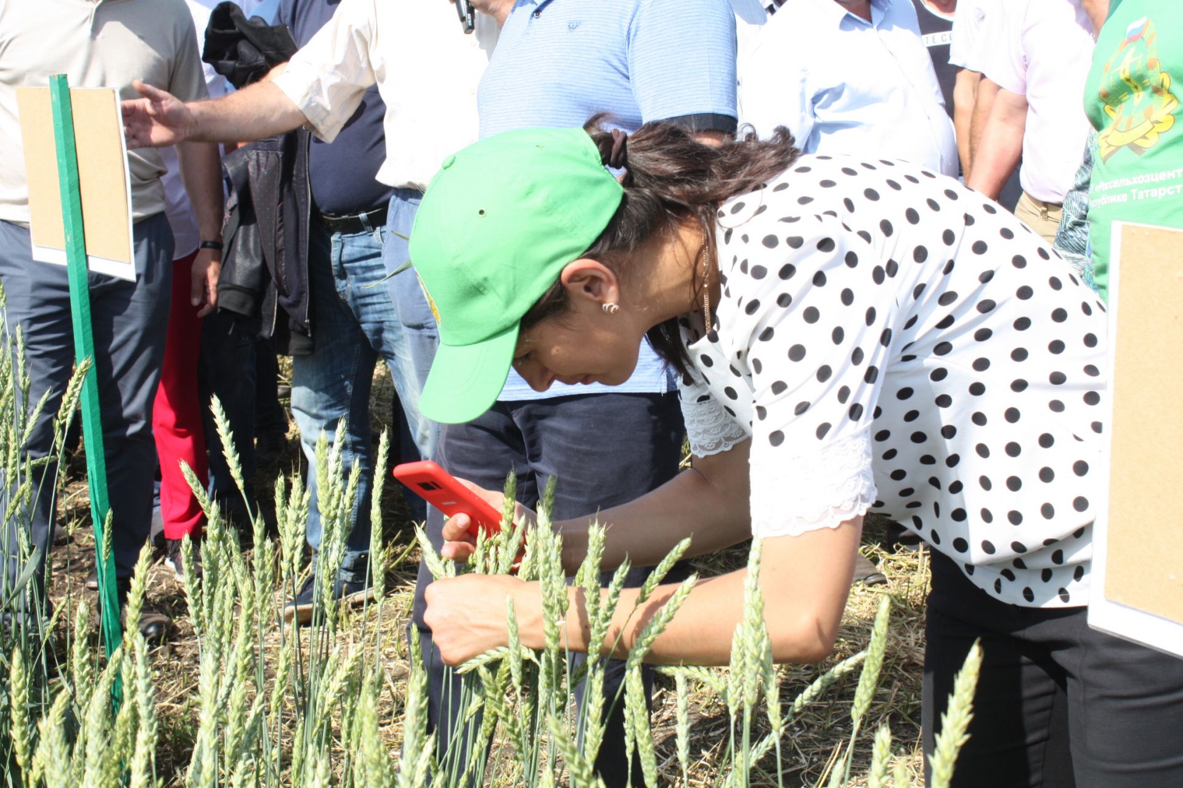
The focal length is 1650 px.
Which is farther out, the red trousers at column 180, row 410 or the thin gold necklace at column 707, row 285? Return JSON. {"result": "red trousers"}
Give your best guess for how wide the white blouse with black polka dot at column 909, row 372 is. I need it in m. Return JSON. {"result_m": 0.45}
How much length does the green baseball cap at column 502, row 252 have? I need it in m. Return JSON. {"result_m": 0.28}
